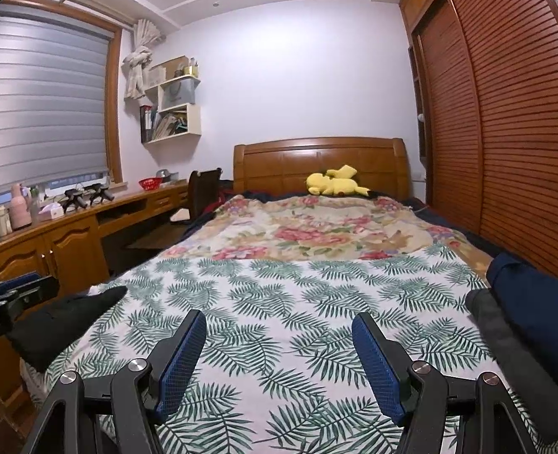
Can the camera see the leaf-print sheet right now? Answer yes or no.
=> Yes.
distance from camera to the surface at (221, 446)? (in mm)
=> 236
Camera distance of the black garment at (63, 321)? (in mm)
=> 435
